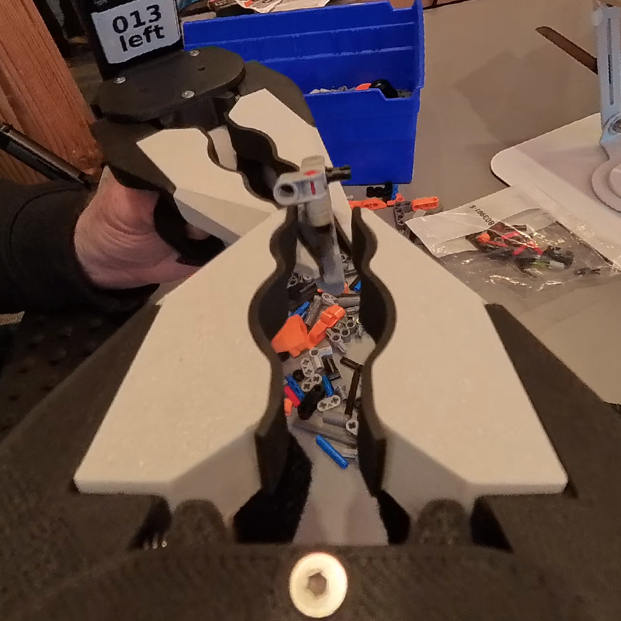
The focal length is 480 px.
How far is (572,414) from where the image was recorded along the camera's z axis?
7.4cm

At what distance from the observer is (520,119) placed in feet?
1.56

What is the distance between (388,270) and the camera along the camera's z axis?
0.339 ft

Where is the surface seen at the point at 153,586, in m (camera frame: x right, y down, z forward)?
(-0.016, 0.028, 0.053)

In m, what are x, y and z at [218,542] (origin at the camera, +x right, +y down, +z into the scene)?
(-0.011, 0.026, 0.060)

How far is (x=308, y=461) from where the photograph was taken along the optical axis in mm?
291

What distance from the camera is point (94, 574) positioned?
55mm

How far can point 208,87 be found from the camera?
8.37 inches

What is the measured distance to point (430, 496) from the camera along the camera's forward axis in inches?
2.80

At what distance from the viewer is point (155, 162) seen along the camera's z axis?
18.9 centimetres

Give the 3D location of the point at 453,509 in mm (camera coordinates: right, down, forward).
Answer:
(18, 24, 62)

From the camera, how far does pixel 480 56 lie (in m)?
0.58
